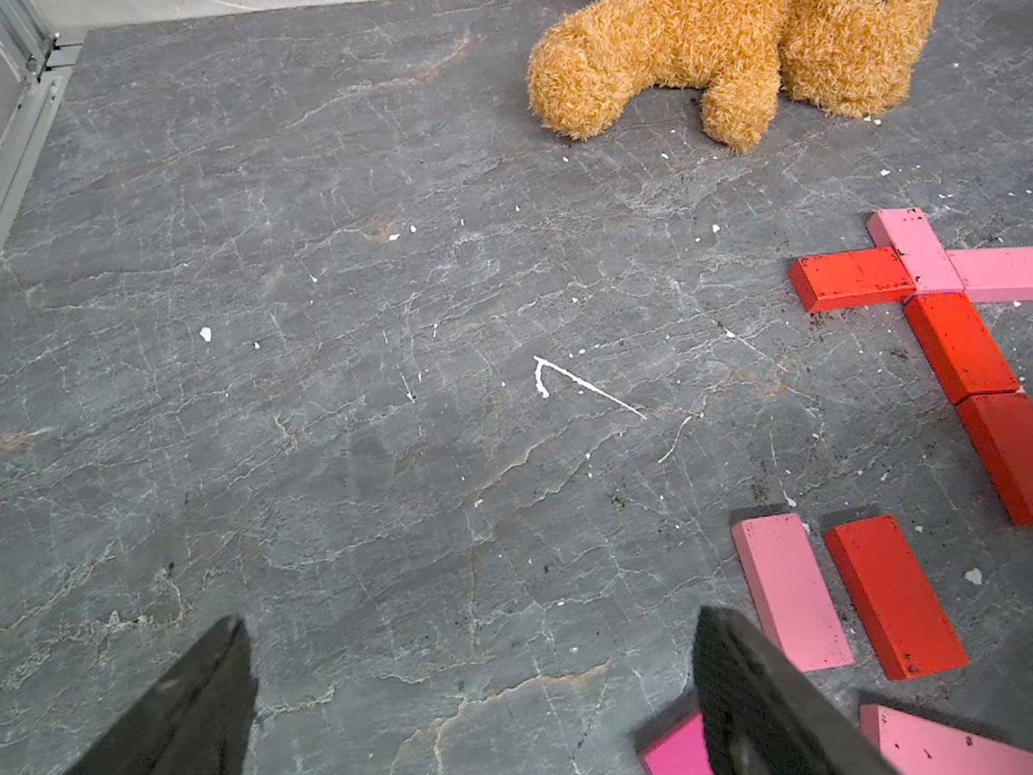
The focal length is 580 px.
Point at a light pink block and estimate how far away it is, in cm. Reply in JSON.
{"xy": [771, 540], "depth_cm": 27.1}
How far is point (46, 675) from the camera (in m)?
0.264
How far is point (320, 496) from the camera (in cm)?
30.1
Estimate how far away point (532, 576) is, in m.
0.279
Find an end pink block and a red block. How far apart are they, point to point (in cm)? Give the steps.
End pink block: at (678, 765), depth ≈ 22.9 cm
Red block: at (916, 645), depth ≈ 24.8 cm
Difference across the image ≈ 11.4 cm
Depth difference = 24.8 - 22.9 = 1.9 cm
Straight-line distance = sqrt(difference across the image^2 + depth difference^2) = sqrt(11.4^2 + 1.9^2) = 11.6 cm
